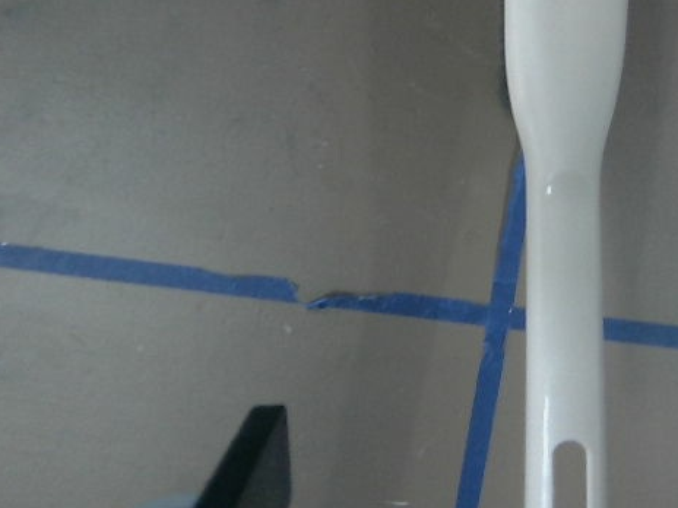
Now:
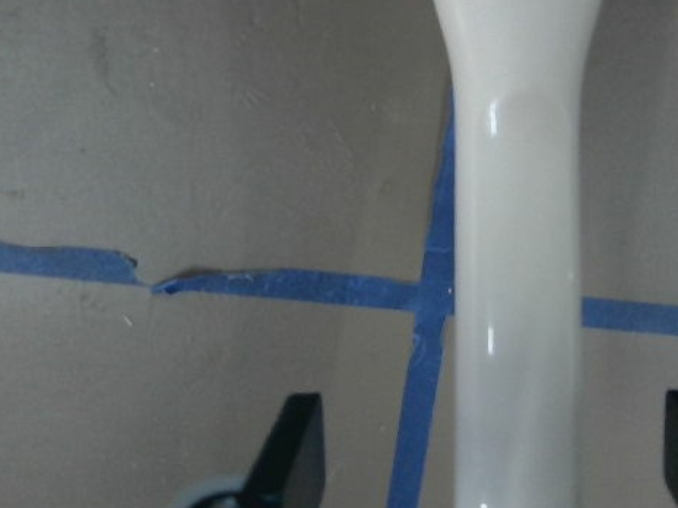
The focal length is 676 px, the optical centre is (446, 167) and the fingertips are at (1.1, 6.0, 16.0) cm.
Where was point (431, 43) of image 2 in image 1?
[502, 139]
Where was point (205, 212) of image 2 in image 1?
[347, 252]
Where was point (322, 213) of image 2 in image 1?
[424, 254]
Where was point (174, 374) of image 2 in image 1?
[316, 368]
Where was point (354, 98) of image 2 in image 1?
[450, 175]
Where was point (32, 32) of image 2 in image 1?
[248, 132]
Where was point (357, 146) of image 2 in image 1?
[450, 208]
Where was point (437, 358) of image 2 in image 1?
[500, 361]
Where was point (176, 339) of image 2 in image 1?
[319, 343]
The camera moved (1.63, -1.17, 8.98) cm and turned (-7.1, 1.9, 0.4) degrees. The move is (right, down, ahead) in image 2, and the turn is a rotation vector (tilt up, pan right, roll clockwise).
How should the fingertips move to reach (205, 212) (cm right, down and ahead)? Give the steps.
Same point in image 1: (347, 252)
Lens distortion: small
With the camera's turn undone = (347, 252) rotated by (7.1, -1.9, -0.4) degrees = (325, 169)
Disparity in x = 325 - 205 = 120 px
Pixels from centre = 325 - 446 = -121 px
Depth = (focal length × move right - pixels from centre × move ahead) / disparity = (676 × 1.63 - (-121) × 8.98) / 120 = (1101.88 - (-1086.58)) / 120 = 2188.46 / 120 = 18.2 cm
Right of the camera = (x - centre x) × depth / focal length = (205 - 446) × 18.2 / 676 = -6.5 cm
Down from the camera = (y - centre y) × depth / focal length = (212 - 167) × 18.2 / 676 = 1.2 cm
From the fingertips = (right, down, depth) - fingertips = (-6.5, 1.2, 18.2) - (1.1, 6.0, 16.0) = (-7.6, -4.8, 2.2) cm
Would closing now pinch that exact spot? no
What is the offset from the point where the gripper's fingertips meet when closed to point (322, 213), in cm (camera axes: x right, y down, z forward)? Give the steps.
Same point in image 1: (424, 254)
Lens distortion: small
With the camera's turn undone = (424, 254) rotated by (7.1, -1.9, -0.4) degrees = (402, 170)
Disparity in x = 402 - 322 = 80 px
Pixels from centre = 402 - 446 = -44 px
Depth = (focal length × move right - pixels from centre × move ahead) / disparity = (676 × 1.63 - (-44) × 8.98) / 80 = (1101.88 - (-395.12)) / 80 = 1497 / 80 = 18.7 cm
Right of the camera = (x - centre x) × depth / focal length = (322 - 446) × 18.7 / 676 = -3.4 cm
Down from the camera = (y - centre y) × depth / focal length = (213 - 167) × 18.7 / 676 = 1.3 cm
From the fingertips = (right, down, depth) - fingertips = (-3.4, 1.3, 18.7) - (1.1, 6.0, 16.0) = (-4.5, -4.7, 2.7) cm
Would closing now pinch that exact spot? no
